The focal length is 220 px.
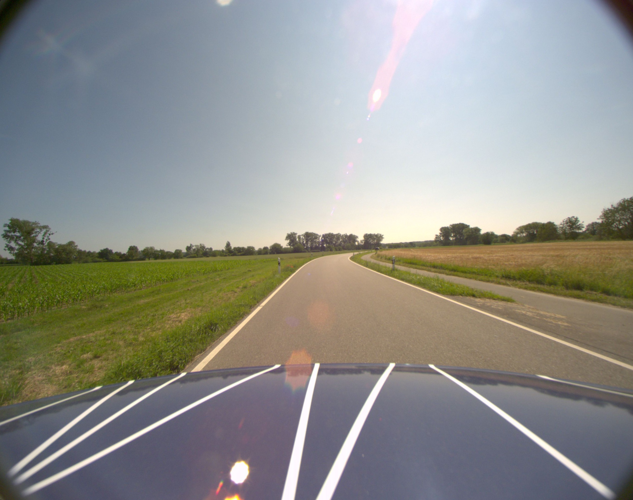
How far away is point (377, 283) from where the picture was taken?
1074cm

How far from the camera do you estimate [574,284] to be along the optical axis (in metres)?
7.86

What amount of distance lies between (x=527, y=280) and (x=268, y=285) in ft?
36.9

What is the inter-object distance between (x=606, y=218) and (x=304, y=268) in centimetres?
12195

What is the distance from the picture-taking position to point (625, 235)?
7115 cm

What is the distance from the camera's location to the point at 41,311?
909 centimetres

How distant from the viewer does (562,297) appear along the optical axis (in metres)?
7.27

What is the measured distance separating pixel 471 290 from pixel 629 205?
396 feet

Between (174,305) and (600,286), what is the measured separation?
16146 millimetres

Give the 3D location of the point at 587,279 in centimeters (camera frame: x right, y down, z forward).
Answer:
(987, 99, 814)

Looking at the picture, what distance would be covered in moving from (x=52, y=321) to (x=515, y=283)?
18.9 meters

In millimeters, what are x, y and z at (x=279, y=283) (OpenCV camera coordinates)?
(-1840, 1508, 10804)

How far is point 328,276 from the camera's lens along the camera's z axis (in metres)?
13.6

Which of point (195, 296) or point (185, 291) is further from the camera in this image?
point (185, 291)

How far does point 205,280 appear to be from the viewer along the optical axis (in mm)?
18466

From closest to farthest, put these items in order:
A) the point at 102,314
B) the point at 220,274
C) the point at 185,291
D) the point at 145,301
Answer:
the point at 102,314 < the point at 145,301 < the point at 185,291 < the point at 220,274

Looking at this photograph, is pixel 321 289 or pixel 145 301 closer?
pixel 321 289

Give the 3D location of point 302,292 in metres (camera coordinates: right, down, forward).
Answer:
(-0.60, 1.57, 8.75)

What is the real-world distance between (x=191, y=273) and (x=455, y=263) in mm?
25520

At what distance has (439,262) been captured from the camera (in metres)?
19.6

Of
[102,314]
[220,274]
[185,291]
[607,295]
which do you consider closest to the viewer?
[607,295]

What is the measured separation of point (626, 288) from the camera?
6.90 meters
